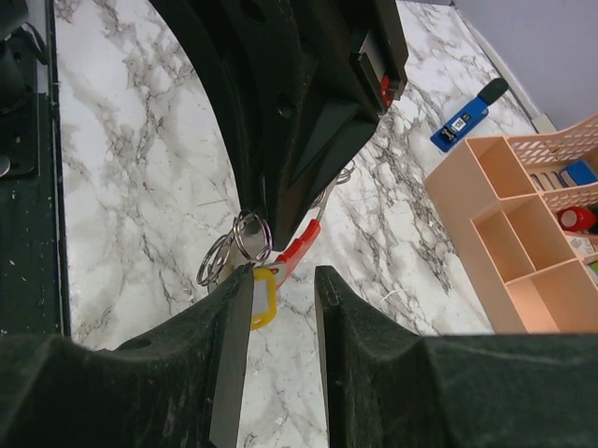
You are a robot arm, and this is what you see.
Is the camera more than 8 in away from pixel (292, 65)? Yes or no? No
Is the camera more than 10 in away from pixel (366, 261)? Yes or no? Yes
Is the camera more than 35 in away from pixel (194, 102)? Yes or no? No
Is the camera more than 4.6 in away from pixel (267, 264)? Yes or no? Yes
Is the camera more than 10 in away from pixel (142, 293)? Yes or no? Yes
